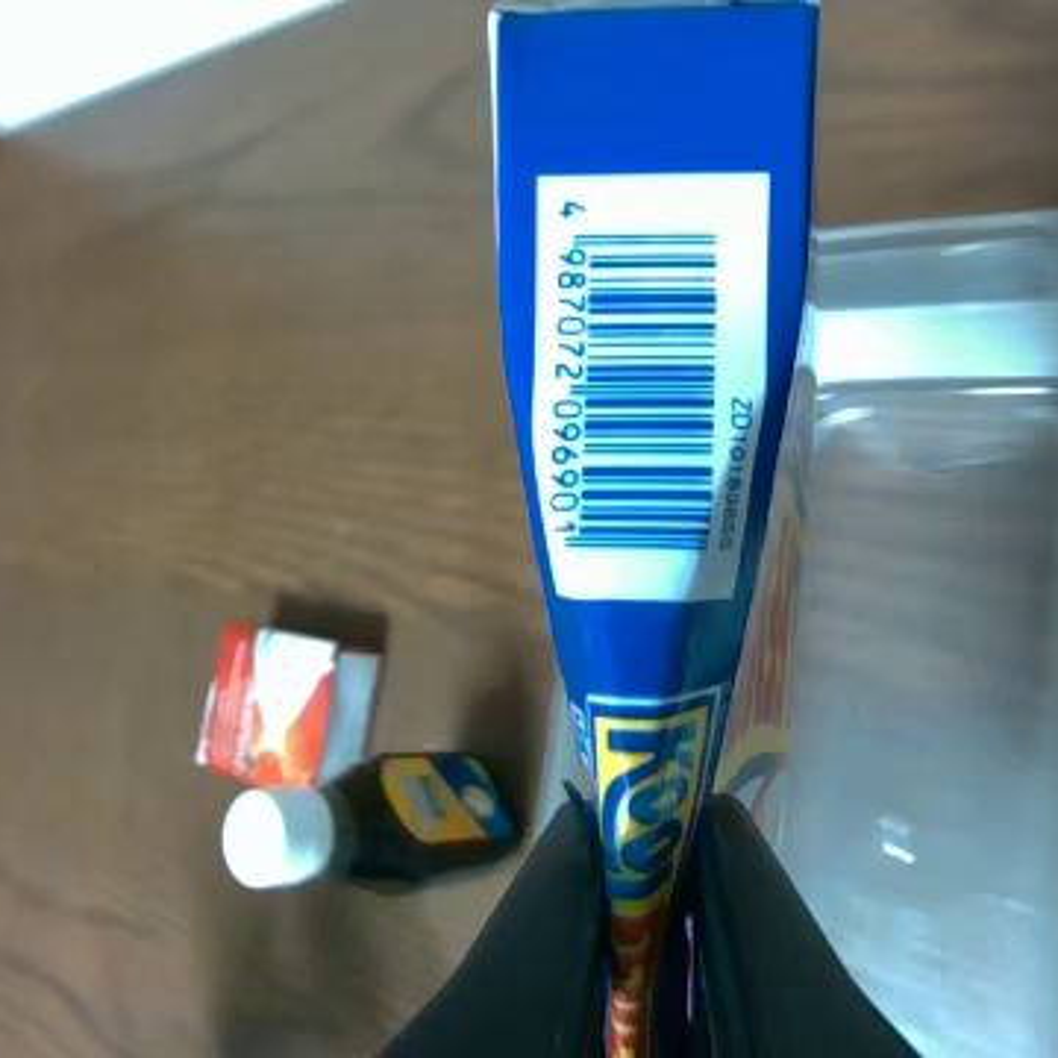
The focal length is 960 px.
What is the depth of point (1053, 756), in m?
0.280
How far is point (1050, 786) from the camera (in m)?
0.279
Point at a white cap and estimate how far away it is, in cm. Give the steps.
Location: (277, 833)
Edges: (224, 839), (333, 839)
Span in the image = 333 - 224 = 109 px
Real span: about 3.4 cm
Depth = focal length * real span / span in the image = 960 * 3.4 / 109 = 29.9 cm
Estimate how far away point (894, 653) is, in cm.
31.0
